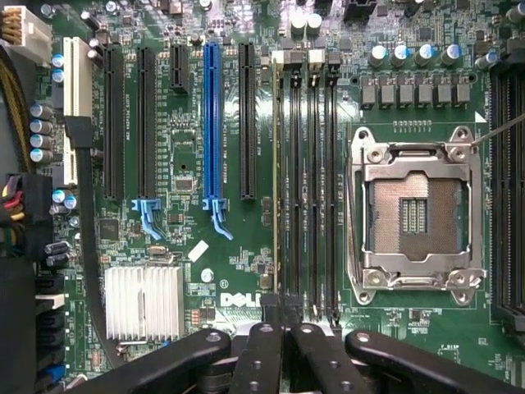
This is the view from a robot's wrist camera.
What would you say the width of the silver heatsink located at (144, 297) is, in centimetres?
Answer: about 4.4cm
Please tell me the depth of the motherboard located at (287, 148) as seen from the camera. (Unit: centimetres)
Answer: about 18.8cm
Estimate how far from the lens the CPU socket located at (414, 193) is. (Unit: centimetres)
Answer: about 18.2cm
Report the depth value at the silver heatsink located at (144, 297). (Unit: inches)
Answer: about 7.3in
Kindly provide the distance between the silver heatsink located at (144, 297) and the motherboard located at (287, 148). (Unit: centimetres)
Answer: about 12.0cm
